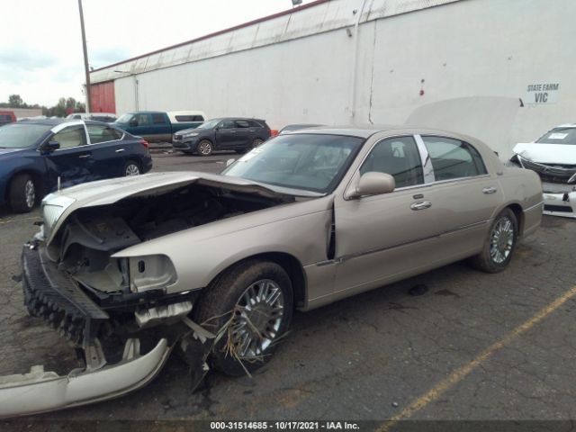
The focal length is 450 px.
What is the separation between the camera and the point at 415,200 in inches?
149

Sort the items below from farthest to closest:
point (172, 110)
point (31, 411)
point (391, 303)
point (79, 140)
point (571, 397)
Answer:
point (172, 110), point (79, 140), point (391, 303), point (571, 397), point (31, 411)

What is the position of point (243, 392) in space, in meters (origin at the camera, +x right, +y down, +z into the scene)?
(-0.27, 1.09, 2.79)

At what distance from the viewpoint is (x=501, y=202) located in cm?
468

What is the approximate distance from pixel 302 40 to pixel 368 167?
19.0 meters

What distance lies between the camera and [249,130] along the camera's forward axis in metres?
19.5

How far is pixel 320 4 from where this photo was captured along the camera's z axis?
20375 mm

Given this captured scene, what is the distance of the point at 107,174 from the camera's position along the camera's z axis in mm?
8906

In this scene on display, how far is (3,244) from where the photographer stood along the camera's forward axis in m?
5.76

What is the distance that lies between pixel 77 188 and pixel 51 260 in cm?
63

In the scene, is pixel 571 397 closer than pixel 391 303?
Yes

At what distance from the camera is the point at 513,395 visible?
9.16 feet

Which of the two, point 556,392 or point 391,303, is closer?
point 556,392

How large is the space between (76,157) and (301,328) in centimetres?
631

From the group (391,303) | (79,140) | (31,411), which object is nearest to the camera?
(31,411)

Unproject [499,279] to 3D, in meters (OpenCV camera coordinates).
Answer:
(2.21, 0.67, 4.75)

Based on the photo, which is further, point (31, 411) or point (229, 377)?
point (229, 377)

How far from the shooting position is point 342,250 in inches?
130

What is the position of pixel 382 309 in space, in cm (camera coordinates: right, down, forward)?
(84, 82, 399)

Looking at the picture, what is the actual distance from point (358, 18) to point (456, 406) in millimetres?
18118

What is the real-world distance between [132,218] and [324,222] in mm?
1413

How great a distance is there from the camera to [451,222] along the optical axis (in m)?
4.12

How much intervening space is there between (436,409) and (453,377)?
0.38m
